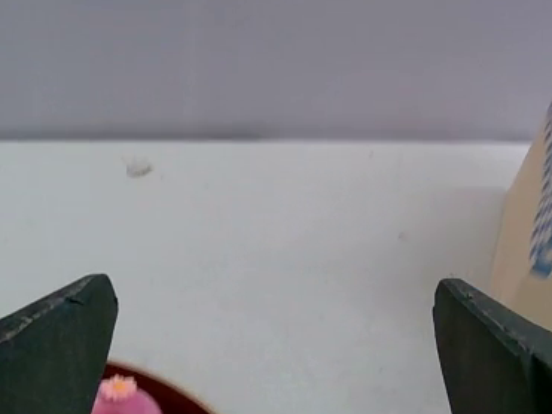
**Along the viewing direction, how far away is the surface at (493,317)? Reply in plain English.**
The camera is separated from the surface at (493,317) by 0.109m.

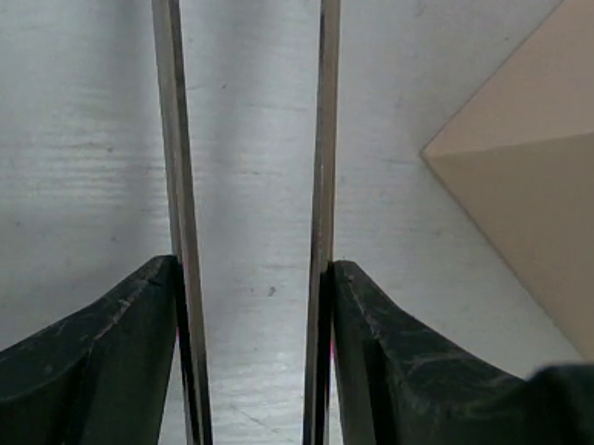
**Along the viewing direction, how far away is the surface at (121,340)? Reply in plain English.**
The camera is separated from the surface at (121,340) by 0.101m.

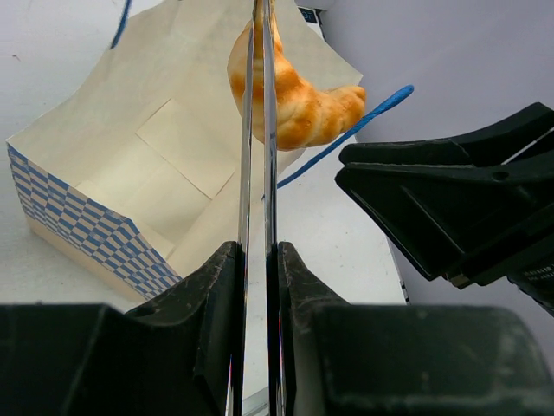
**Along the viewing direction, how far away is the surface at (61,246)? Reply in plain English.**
The camera is separated from the surface at (61,246) by 0.393m.

